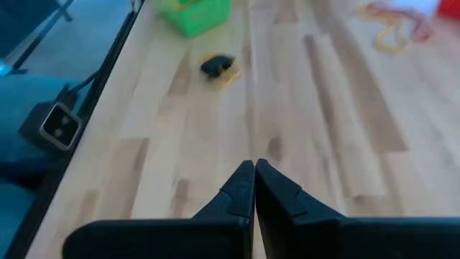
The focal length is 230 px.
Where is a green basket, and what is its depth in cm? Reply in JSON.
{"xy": [197, 16], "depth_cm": 38.8}
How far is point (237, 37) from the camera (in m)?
0.406
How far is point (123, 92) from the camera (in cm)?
34.6
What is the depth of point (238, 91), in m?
0.332
